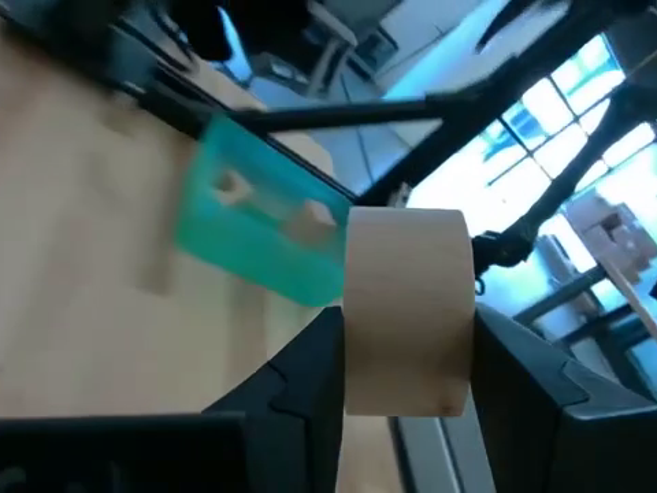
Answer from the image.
Compute the depth of pixel x=466, y=306 in camera coordinates. Give it in cm.
roughly 9.7 cm

the camera and pixel x=95, y=327 less than 10 cm apart?
no

In this photo, does pixel x=138, y=358 lie less than 12 cm from the point the shot was taken from?
no

